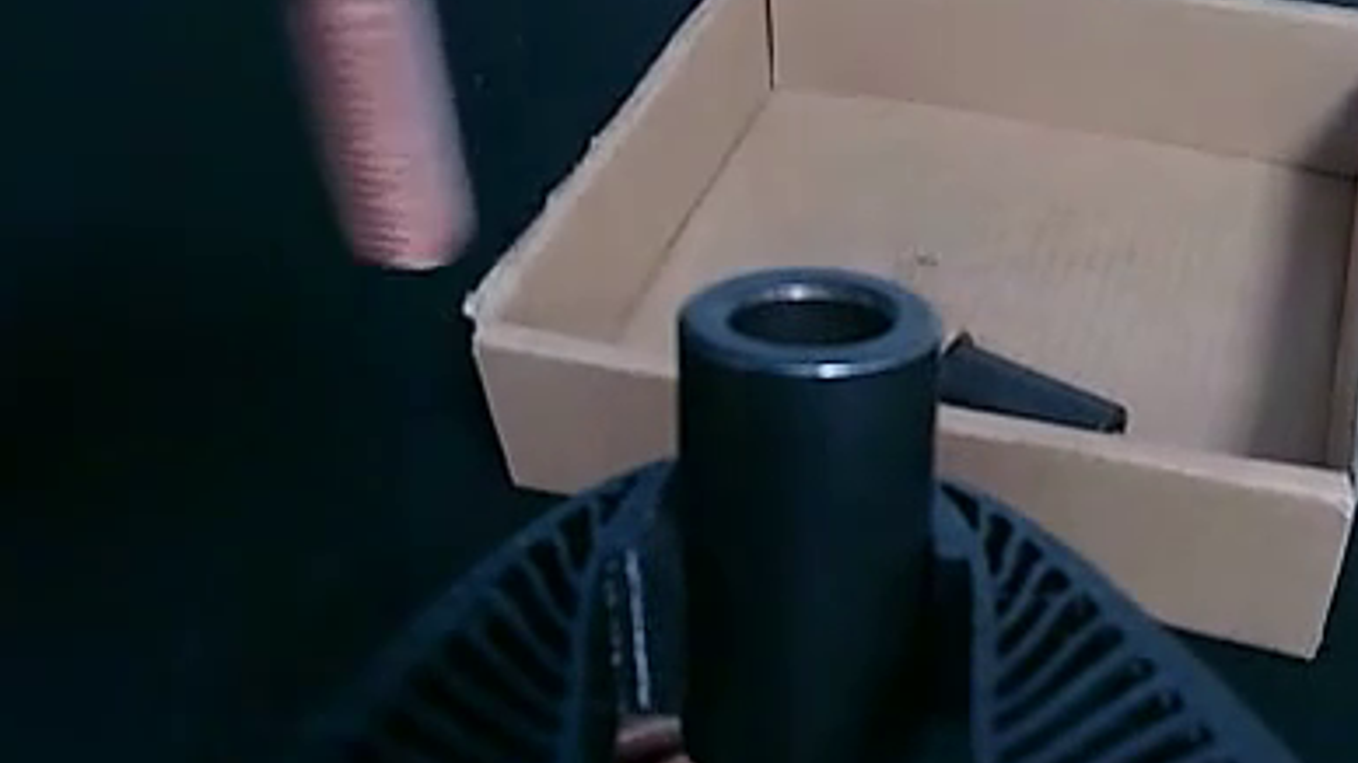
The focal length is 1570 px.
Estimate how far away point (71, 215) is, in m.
0.37
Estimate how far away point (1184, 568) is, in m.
0.27
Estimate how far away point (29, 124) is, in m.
0.40
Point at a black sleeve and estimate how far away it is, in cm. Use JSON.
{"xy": [806, 477], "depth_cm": 11.0}
